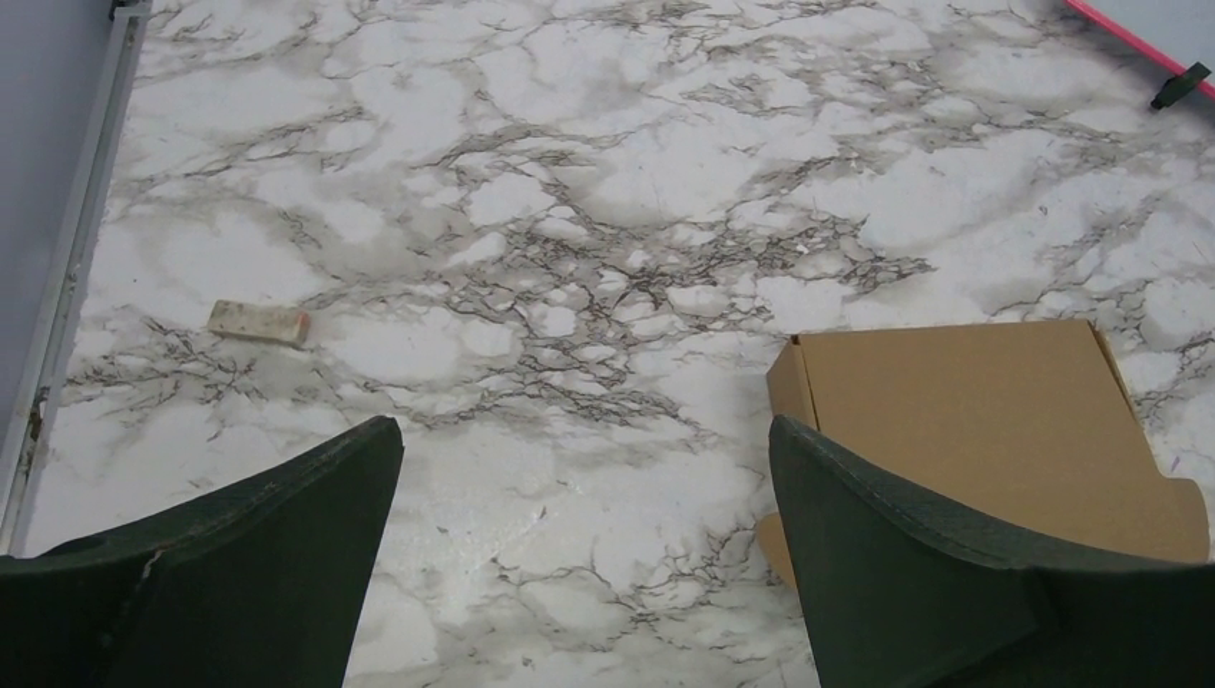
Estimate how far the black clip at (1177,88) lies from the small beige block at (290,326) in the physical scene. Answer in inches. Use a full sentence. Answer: The Euclidean distance from the small beige block at (290,326) to the black clip at (1177,88) measures 25.5 inches.
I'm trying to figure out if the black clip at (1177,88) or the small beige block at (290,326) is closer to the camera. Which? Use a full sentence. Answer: Of the black clip at (1177,88) and the small beige block at (290,326), the lower depth value goes to the small beige block.
